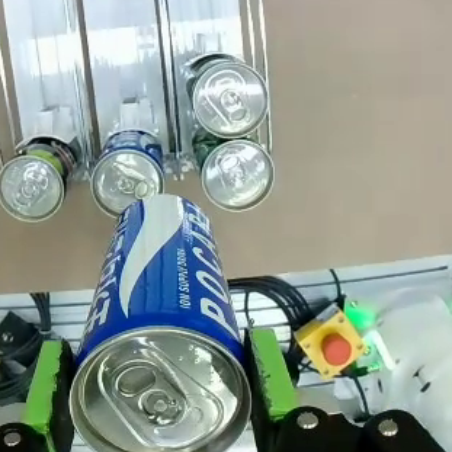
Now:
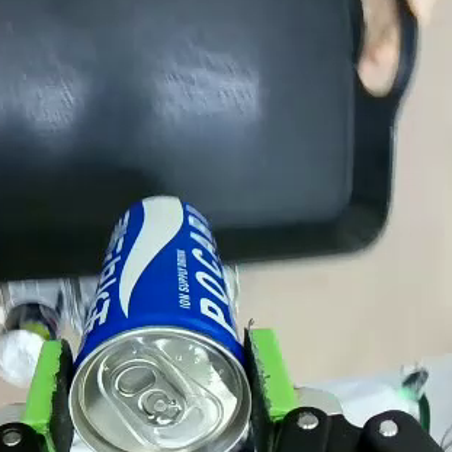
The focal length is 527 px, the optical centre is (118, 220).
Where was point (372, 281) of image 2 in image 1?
[419, 147]
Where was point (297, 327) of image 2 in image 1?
[339, 197]
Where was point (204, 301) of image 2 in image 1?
on the gripper
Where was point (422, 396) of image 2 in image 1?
out of view
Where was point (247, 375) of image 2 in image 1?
on the gripper
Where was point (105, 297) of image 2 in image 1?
on the gripper
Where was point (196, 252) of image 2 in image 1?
on the gripper
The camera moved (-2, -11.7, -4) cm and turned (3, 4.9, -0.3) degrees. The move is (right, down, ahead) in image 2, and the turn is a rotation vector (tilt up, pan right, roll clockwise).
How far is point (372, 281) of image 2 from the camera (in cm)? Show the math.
Same point in image 1: (419, 147)
Lens distortion: too large to triangulate
Depth by eye ~ 55.1 cm
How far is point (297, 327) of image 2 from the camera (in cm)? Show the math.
Same point in image 1: (339, 197)
Lens distortion: too large to triangulate
Depth by eye ~ 56.4 cm
